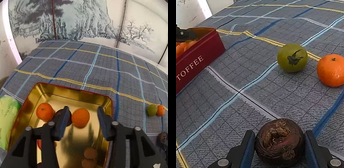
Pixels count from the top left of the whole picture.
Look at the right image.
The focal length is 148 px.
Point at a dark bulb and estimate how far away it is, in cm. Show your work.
Position in the image: (279, 142)
Endpoints: (254, 142), (304, 142)
Apparent size = 304 − 254 = 50 px
Actual size ≈ 3.9 cm
Distance from the camera = focal length × actual size ÷ apparent size = 148 × 3.9 ÷ 50 = 11.5 cm
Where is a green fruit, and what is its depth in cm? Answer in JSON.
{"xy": [292, 58], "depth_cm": 16.6}
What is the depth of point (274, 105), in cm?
16.0
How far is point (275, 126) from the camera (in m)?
0.113
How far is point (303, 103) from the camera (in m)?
0.153
